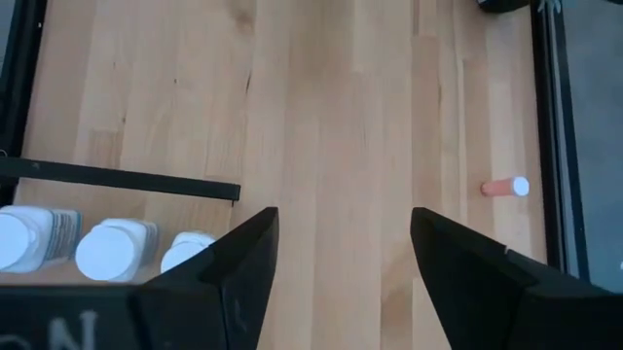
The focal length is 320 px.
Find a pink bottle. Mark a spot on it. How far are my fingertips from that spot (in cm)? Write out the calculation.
Where the fingertips would meet: pixel (340, 227), depth ≈ 10.9 cm
Pink bottle: pixel (506, 187), depth ≈ 43.7 cm
Forward = object depth − fingertip depth = 43.7 − 10.9 = 32.8 cm
Right of the fingertips ≈ 26.5 cm
Down from the fingertips ≈ 0.1 cm
Straight-line distance = √(forward² + right² + down²) = √(32.8² + 26.5² + 0.1²) = 42.2 cm
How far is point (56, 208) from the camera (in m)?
0.299
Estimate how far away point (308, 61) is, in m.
0.437
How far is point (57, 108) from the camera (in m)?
0.351
